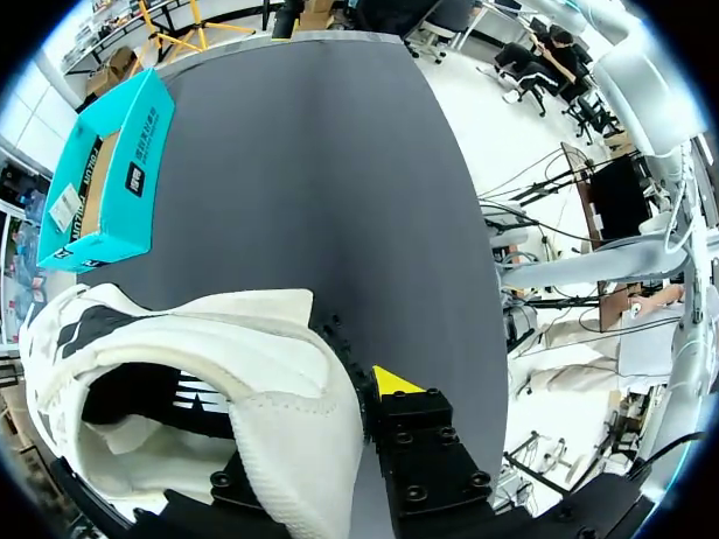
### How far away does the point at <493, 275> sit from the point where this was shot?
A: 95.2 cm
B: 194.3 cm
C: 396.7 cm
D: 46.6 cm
D: 46.6 cm

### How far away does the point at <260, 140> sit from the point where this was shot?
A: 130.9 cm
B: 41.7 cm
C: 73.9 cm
B: 41.7 cm

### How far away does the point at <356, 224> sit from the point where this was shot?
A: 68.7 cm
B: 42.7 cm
B: 42.7 cm

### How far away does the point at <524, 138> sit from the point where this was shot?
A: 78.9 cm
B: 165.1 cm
B: 165.1 cm

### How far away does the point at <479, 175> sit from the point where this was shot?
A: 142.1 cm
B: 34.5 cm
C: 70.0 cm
A: 142.1 cm

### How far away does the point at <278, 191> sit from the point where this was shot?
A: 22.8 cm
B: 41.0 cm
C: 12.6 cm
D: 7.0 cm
B: 41.0 cm

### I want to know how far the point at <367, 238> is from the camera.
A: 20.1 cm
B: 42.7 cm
B: 42.7 cm

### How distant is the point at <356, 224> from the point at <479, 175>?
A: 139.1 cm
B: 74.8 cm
A: 139.1 cm

